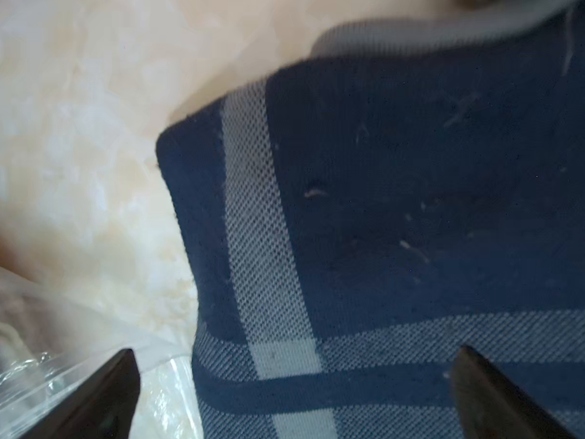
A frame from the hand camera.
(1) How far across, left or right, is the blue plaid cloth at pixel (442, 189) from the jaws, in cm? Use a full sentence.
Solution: Seen from the wrist camera, the blue plaid cloth at pixel (442, 189) is offset from the fingertips by 5.7 cm right.
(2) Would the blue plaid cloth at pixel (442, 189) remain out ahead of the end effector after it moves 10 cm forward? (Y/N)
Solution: N.
